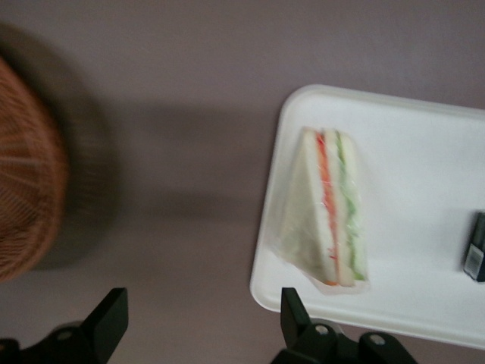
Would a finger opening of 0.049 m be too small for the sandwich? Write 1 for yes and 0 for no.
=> 1
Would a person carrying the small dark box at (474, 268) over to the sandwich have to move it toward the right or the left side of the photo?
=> left
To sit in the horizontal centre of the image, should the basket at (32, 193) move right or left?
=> right
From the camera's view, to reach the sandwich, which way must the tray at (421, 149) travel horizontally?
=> left
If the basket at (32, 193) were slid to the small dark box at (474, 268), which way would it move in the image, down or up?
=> down
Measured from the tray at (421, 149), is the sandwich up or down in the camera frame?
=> down
